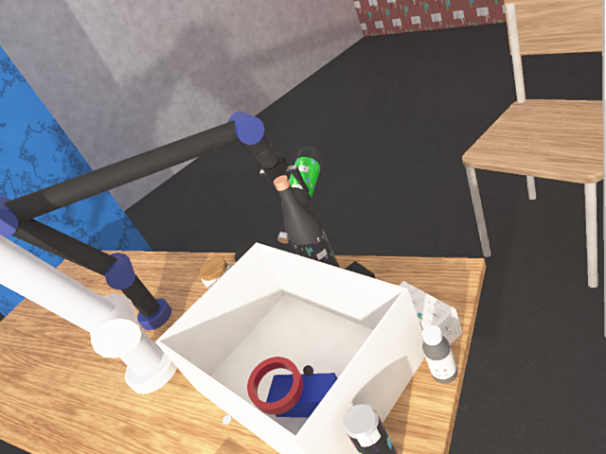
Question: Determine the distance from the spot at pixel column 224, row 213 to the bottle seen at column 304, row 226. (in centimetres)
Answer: 198 centimeters.

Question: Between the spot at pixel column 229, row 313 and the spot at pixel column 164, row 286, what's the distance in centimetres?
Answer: 43 centimeters.

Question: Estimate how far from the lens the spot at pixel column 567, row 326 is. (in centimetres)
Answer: 148 centimeters.

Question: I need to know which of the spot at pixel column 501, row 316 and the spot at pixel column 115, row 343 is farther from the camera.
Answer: The spot at pixel column 501, row 316.

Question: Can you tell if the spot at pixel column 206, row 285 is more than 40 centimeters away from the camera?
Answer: Yes.

